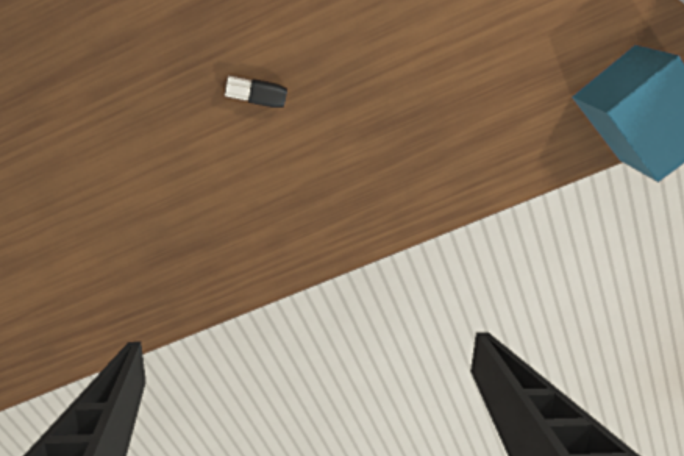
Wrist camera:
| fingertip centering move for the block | right by 0.221 metres; up by 0.031 metres |
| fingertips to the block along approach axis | 0.183 metres |
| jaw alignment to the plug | left by 0.020 metres; up by 0.040 metres |
